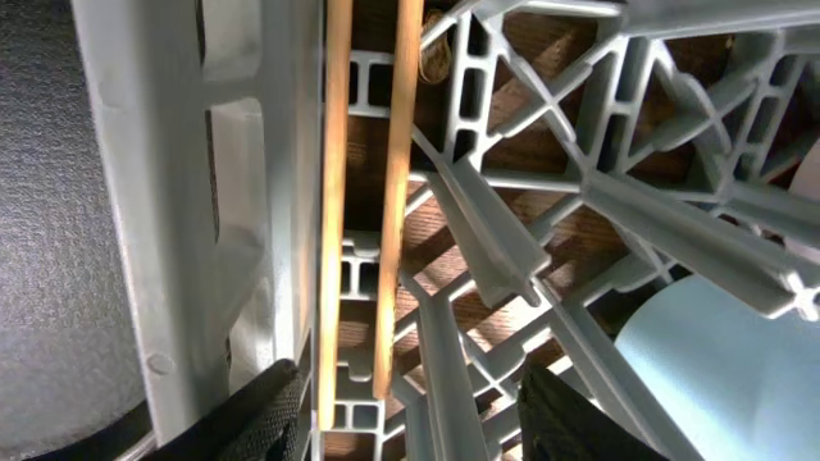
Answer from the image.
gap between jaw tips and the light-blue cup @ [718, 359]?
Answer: 9.7 centimetres.
